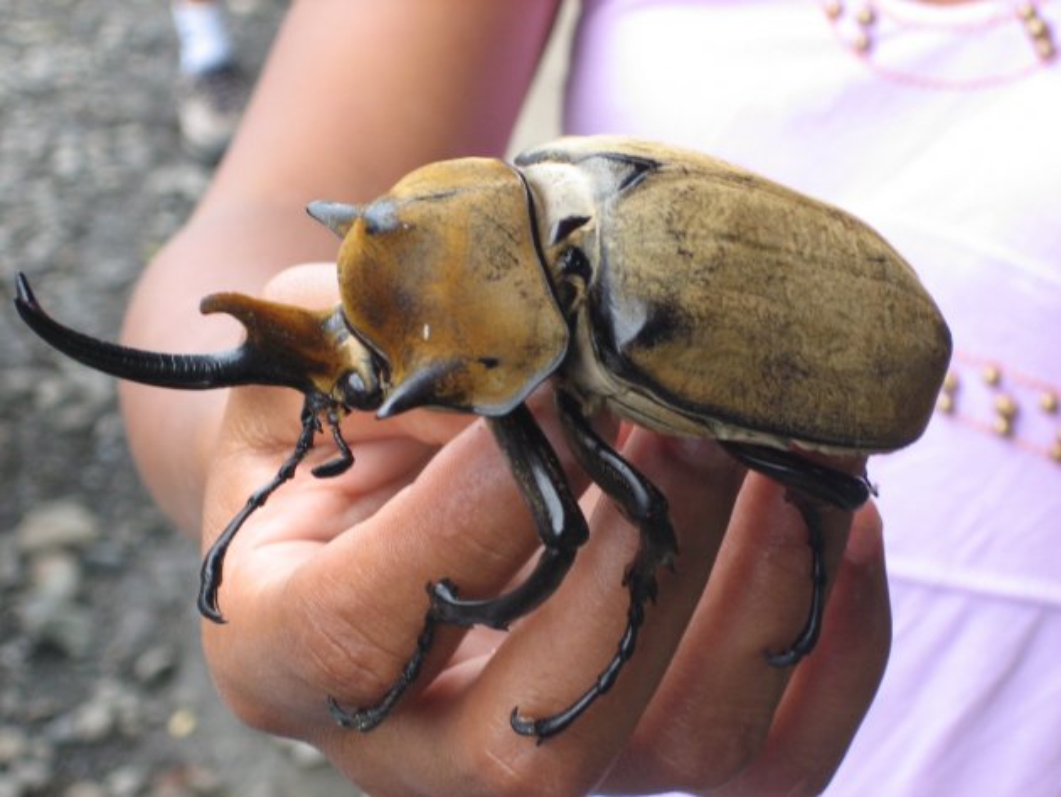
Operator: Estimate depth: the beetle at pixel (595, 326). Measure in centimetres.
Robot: About 23.2 cm.
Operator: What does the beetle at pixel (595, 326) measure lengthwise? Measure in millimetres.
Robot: Looks like 105 mm.
